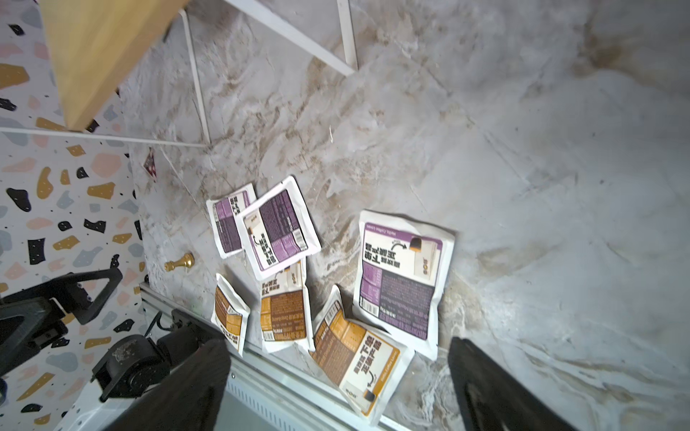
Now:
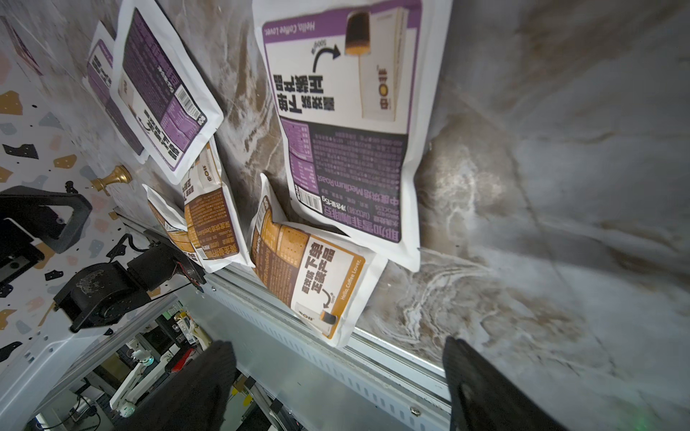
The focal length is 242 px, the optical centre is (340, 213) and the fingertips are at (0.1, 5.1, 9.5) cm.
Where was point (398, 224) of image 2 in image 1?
[426, 329]
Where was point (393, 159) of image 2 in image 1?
[427, 296]
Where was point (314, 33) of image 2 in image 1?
[395, 236]
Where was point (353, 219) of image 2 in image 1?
[399, 323]
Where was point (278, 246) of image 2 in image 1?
[344, 335]
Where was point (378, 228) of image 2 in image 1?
[414, 330]
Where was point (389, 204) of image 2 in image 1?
[422, 317]
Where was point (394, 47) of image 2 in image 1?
[431, 253]
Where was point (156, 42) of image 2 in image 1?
[291, 206]
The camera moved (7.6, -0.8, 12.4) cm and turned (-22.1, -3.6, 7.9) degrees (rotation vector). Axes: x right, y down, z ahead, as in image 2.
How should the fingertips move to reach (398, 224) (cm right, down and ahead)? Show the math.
Match in image 1: (426, 329)
Lens distortion: small
With the camera's turn undone = (426, 329) rotated by (22.1, 3.6, -7.9) degrees = (443, 217)
Shift in x = 443 - 398 = 45 px
Pixels from centre = 443 - 340 = 103 px
Depth = (focal length · move right - pixels from centre · move ahead) / shift = (242 · 7.6 - 103 · 12.4) / 45 = (1839.2 - 1277.2) / 45 = 562 / 45 = 12.5 cm
Right of the camera = (x - centre x) · depth / focal length = (398 - 340) · 12.5 / 242 = 3.0 cm
Down from the camera = (y - centre y) · depth / focal length = (224 - 213) · 12.5 / 242 = 0.6 cm
From the fingertips = (right, down, depth) - fingertips = (3.0, 0.6, 12.5) - (0.1, 5.1, 9.5) = (2.9, -4.5, 3.0) cm
Would the fingertips close on that exact spot? no
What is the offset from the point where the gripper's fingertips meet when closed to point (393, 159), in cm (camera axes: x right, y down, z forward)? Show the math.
Match in image 1: (427, 296)
Lens distortion: small
With the camera's turn undone = (427, 296) rotated by (22.1, 3.6, -7.9) degrees = (444, 187)
Shift in x = 444 - 393 = 51 px
Pixels from centre = 444 - 340 = 104 px
Depth = (focal length · move right - pixels from centre · move ahead) / shift = (242 · 7.6 - 104 · 12.4) / 51 = (1839.2 - 1289.6) / 51 = 549.6 / 51 = 10.8 cm
Right of the camera = (x - centre x) · depth / focal length = (393 - 340) · 10.8 / 242 = 2.4 cm
Down from the camera = (y - centre y) · depth / focal length = (159 - 213) · 10.8 / 242 = -2.4 cm
From the fingertips = (right, down, depth) - fingertips = (2.4, -2.4, 10.8) - (0.1, 5.1, 9.5) = (2.3, -7.5, 1.3) cm
Would the fingertips close on that exact spot? no
